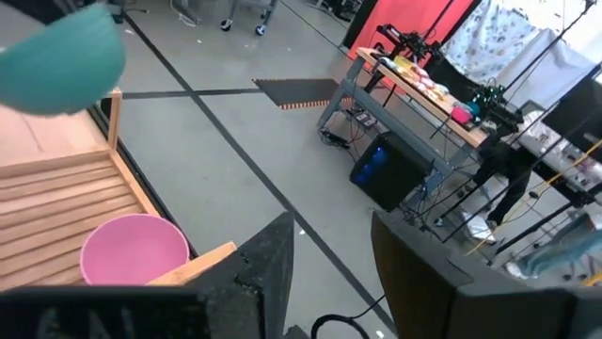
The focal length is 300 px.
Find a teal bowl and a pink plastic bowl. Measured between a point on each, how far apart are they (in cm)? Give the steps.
Teal bowl: pixel (61, 67), depth ~ 28.0 cm
Pink plastic bowl: pixel (134, 249), depth ~ 51.3 cm
Offset across the image ~ 23.6 cm
Depth offset = 51.3 - 28.0 = 23.3 cm
Distance = sqrt(offset across the image**2 + depth offset**2) = sqrt(23.6**2 + 23.3**2) = 33.2 cm
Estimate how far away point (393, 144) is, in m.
2.313
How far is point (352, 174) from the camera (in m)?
2.610
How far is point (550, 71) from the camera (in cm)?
300.8
